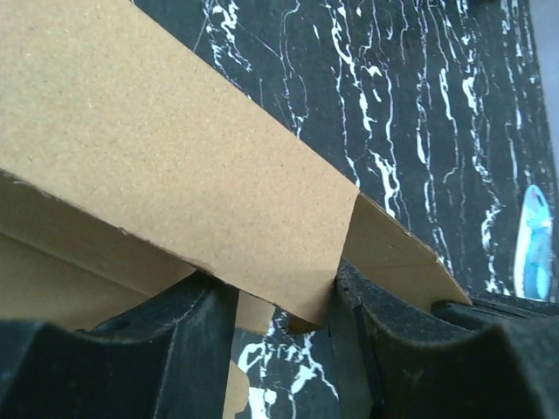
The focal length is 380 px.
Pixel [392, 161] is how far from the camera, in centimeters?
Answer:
29.4 cm.
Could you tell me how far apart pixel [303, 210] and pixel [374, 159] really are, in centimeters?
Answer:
18.7 cm.
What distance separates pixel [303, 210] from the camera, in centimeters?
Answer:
10.8 cm.
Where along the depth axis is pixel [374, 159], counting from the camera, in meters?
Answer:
0.280 m.
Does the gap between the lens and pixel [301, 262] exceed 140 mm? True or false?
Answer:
False.
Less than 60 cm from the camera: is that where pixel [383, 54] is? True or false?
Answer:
True.
